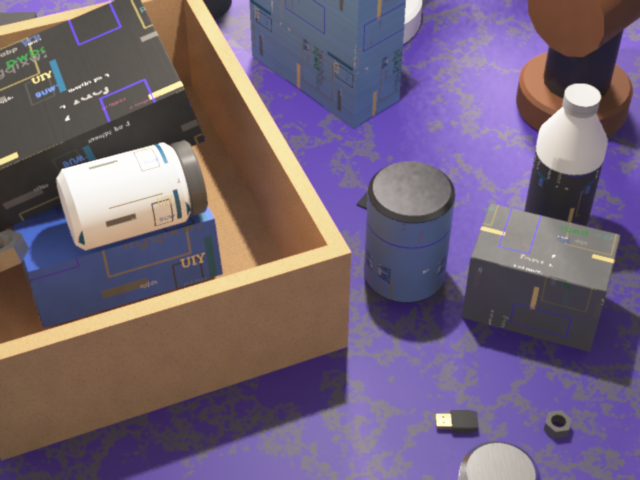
1. What's the depth of the box located at (539, 276) in this frame? Reply in plain English.
Somewhere near 947 millimetres.
2. need distance the box located at (539, 276) to the USB stick located at (458, 421)
Reply in plain English.
roughly 136 millimetres
3. Give the 3D distance separating the bottle located at (568, 159) and pixel (417, 168). Reply in plain English.
approx 131 millimetres
4. I'd like the distance from the camera to the USB stick located at (458, 421). Reply in plain English.
Its depth is about 932 millimetres.
5. Quick sanity check: the bottle located at (568, 159) more than 700 millimetres out from the camera? (Y/N)
Y
6. What depth does the camera see pixel (326, 422) at? Reply in plain English.
I'd say 940 millimetres.
7. I'd like the distance from the camera to pixel (536, 23). Reply in plain English.
About 1121 millimetres.
